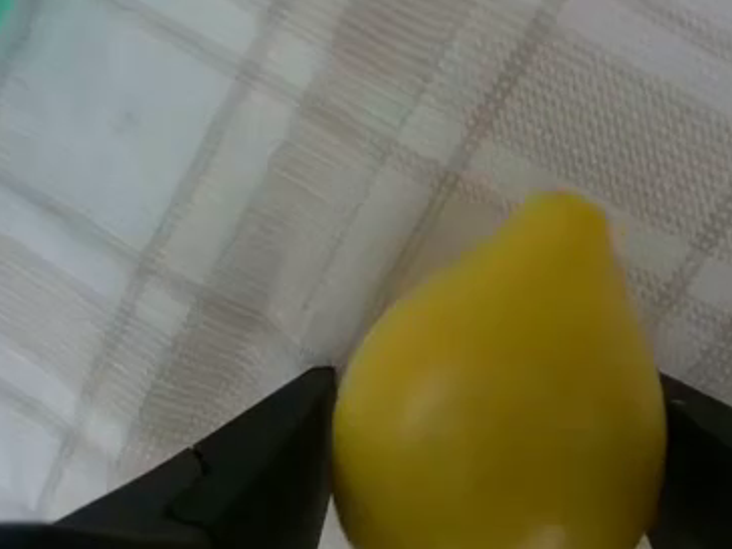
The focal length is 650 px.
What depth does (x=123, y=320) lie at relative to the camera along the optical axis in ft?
0.37

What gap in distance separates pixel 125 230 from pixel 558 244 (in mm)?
70

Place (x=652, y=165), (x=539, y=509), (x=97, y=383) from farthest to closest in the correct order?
(x=97, y=383)
(x=652, y=165)
(x=539, y=509)

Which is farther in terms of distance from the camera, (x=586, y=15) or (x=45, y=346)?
(x=45, y=346)

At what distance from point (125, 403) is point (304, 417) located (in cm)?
4.4

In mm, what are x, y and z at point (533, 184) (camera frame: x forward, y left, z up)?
(97, -25, 14)

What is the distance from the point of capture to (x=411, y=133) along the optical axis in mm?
99

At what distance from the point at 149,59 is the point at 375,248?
0.151 feet

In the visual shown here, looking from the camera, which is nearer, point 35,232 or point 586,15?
point 586,15

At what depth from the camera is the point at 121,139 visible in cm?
10.7

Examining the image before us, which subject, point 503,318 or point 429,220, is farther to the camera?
point 429,220

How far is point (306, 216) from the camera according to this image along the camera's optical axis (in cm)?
10.4

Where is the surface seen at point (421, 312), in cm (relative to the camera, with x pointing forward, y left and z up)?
(8.1, -0.7, -0.5)

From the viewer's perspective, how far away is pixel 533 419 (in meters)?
0.07

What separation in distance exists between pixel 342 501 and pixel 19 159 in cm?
7.8

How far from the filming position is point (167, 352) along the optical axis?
0.11 meters

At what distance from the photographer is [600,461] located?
0.07 m

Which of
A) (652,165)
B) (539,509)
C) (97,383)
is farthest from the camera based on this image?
(97,383)

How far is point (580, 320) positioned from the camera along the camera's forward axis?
76 millimetres

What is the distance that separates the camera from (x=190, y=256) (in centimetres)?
10.8

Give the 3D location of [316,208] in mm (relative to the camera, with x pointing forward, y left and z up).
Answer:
(103, 8, 10)

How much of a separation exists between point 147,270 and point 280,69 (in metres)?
0.04

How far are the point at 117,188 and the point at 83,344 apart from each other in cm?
2.8
